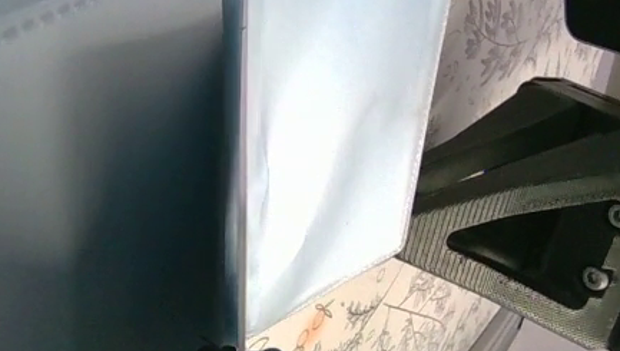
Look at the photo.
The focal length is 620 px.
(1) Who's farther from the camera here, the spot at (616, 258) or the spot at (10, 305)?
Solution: The spot at (616, 258)
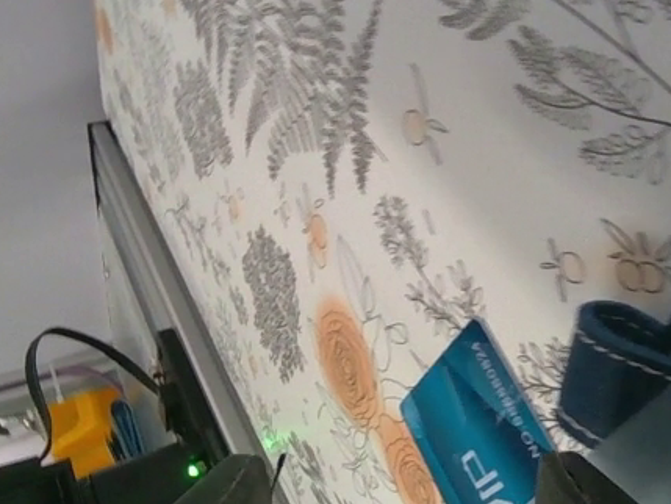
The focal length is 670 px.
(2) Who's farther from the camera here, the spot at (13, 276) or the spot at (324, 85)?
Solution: The spot at (13, 276)
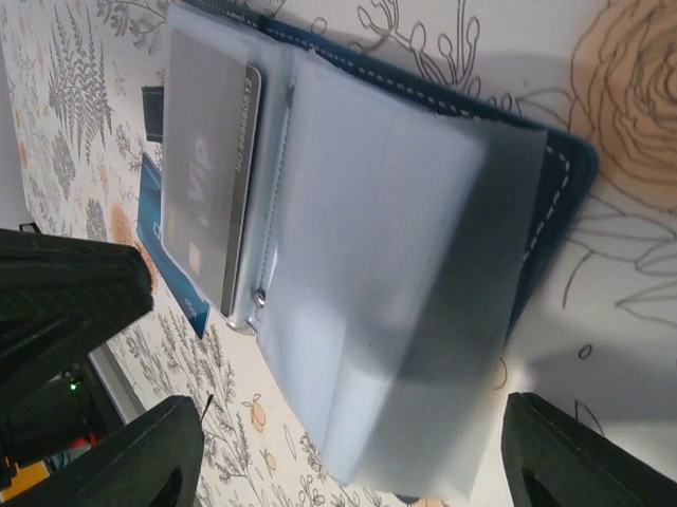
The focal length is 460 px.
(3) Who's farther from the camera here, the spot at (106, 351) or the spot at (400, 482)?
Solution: The spot at (106, 351)
